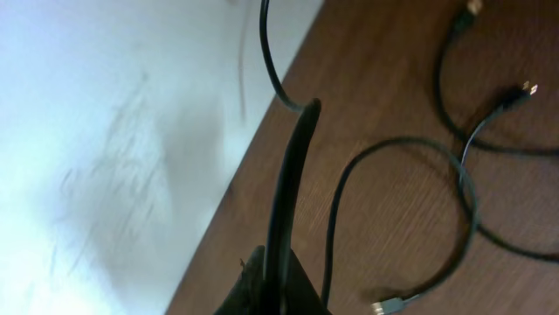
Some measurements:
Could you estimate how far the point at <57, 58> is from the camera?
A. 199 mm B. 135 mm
A.
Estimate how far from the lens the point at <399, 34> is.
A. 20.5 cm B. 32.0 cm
B.
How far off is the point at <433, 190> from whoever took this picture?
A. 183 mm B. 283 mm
B.
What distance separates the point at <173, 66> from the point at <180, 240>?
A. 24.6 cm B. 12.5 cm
A.
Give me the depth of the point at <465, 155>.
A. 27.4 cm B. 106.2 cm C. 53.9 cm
A.
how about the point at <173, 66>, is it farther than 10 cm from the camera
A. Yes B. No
A.
